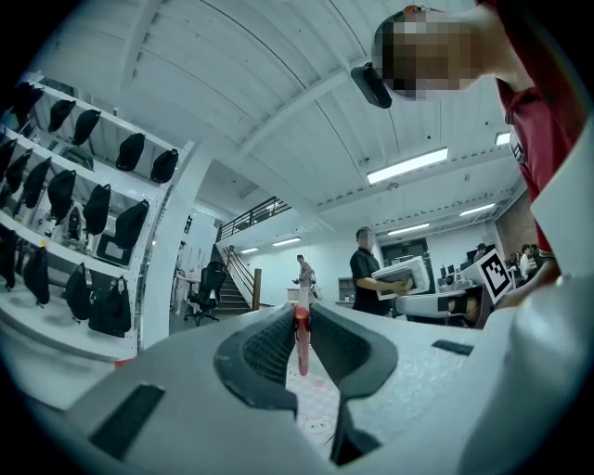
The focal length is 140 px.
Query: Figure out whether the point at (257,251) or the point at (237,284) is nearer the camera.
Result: point at (237,284)
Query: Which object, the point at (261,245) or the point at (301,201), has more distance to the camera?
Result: point at (261,245)
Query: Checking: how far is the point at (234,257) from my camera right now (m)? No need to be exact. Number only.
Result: 4.9
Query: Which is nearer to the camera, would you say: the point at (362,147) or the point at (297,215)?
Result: point at (362,147)
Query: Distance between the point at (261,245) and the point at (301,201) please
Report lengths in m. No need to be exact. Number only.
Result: 3.4
